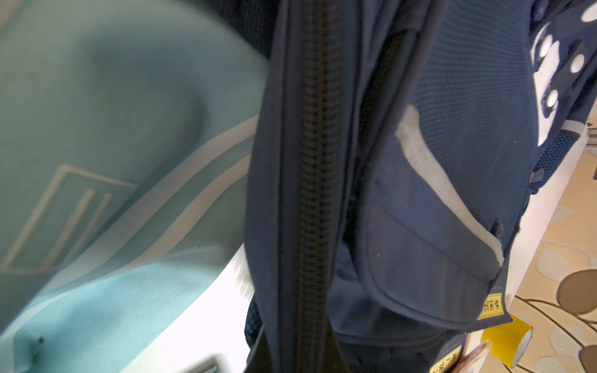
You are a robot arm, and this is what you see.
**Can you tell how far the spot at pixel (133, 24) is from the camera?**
2.4 inches, roughly.

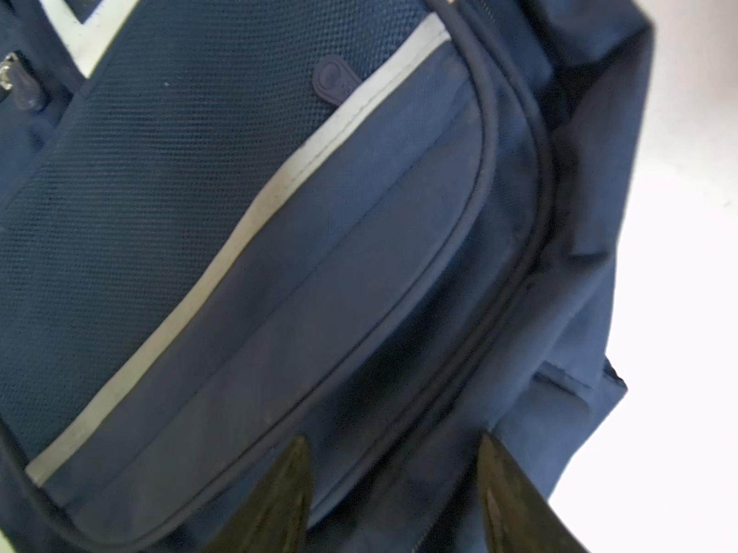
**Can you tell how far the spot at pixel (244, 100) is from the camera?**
4.2 inches, roughly.

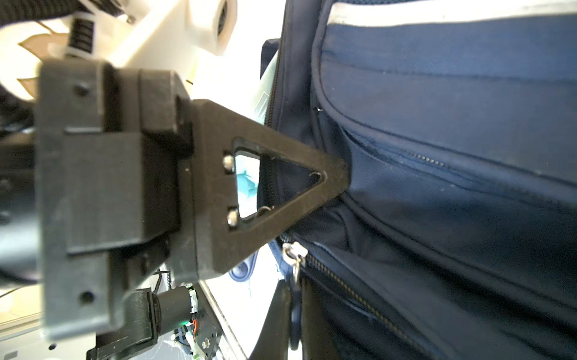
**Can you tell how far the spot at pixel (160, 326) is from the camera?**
13.5 inches, roughly.

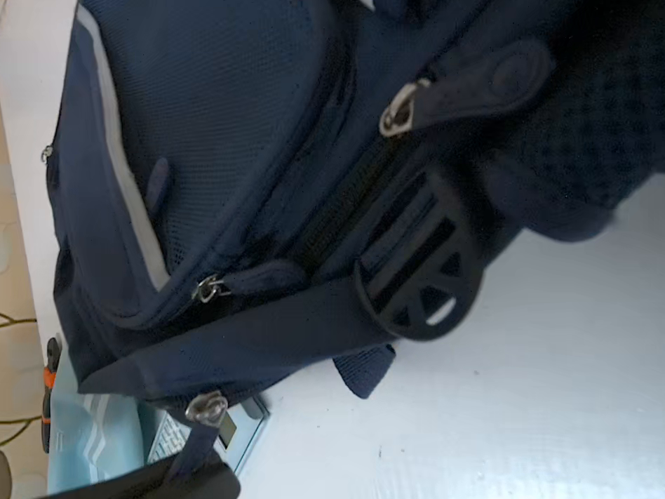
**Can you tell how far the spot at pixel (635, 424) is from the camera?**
6.6 inches, roughly.

